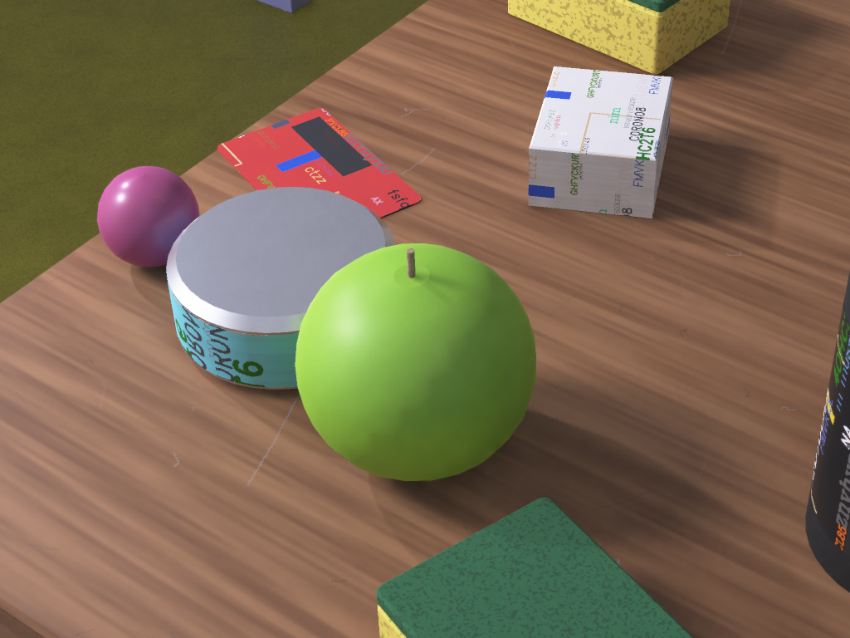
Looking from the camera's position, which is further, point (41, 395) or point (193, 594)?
point (41, 395)

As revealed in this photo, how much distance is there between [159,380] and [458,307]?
13.9cm

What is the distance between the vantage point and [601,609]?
1.512ft

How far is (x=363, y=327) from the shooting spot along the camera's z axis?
1.637 feet

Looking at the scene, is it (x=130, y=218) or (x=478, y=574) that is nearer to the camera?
(x=478, y=574)

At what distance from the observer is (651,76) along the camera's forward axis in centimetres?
67.5

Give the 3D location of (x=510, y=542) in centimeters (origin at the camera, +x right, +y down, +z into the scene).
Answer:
(2.6, 6.7, 48.1)

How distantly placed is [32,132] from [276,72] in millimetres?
337

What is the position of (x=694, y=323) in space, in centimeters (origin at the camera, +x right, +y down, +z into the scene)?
(10.1, 0.2, 59.9)

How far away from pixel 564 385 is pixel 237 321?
0.119 meters

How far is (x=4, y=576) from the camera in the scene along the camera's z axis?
1.693 ft

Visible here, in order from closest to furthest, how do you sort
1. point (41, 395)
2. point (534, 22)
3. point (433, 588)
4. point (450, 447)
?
point (433, 588) < point (450, 447) < point (41, 395) < point (534, 22)

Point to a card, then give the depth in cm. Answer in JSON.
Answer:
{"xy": [318, 162], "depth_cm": 68.6}

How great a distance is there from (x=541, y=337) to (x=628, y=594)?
0.151 m

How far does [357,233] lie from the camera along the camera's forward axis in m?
0.590

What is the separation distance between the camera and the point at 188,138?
2.068 m

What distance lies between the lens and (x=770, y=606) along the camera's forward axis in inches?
19.55

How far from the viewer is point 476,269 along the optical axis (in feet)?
1.700

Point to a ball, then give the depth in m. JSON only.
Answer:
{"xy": [145, 214], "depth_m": 0.608}
